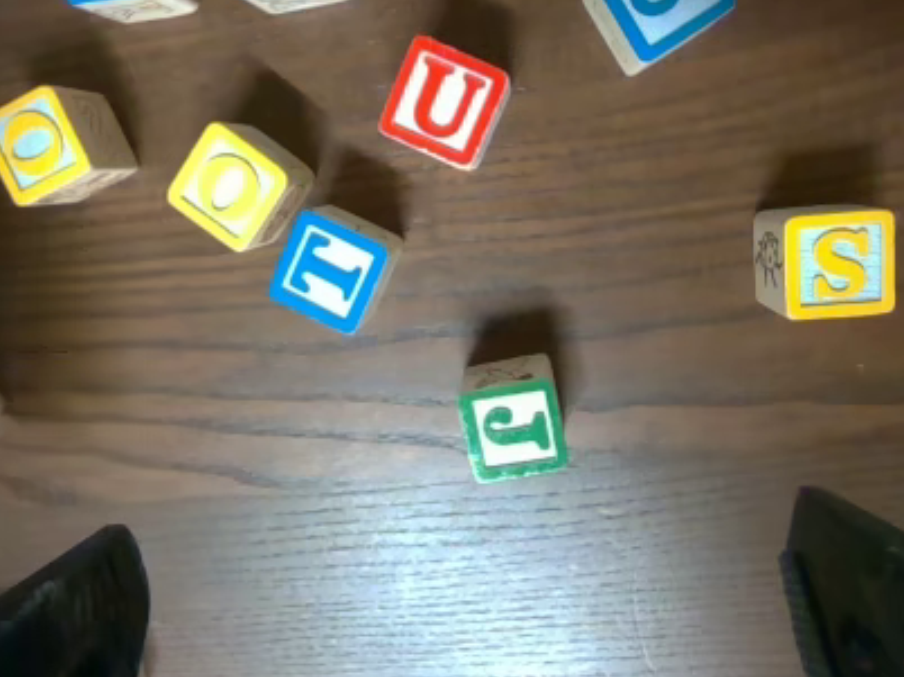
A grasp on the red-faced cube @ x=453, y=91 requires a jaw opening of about 31mm.
